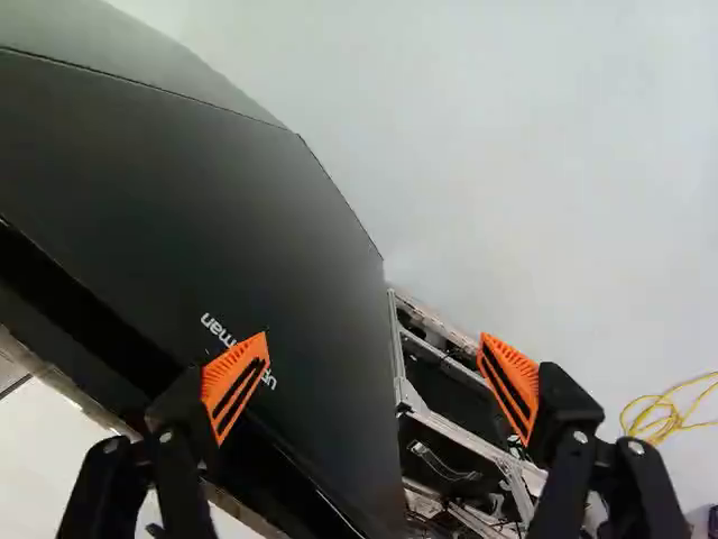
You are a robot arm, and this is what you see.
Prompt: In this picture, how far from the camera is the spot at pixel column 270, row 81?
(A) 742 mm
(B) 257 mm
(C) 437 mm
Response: A

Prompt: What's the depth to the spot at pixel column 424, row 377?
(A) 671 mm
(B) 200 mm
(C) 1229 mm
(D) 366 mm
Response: A

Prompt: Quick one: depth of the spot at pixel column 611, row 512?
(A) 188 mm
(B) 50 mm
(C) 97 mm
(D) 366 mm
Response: C

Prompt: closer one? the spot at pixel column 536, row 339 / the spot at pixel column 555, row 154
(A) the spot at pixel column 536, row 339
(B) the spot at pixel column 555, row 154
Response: B

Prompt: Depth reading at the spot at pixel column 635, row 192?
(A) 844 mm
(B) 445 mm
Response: A

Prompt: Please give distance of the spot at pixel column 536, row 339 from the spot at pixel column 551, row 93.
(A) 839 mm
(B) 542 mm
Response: A

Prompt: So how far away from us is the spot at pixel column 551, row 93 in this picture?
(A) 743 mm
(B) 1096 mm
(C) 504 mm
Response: A

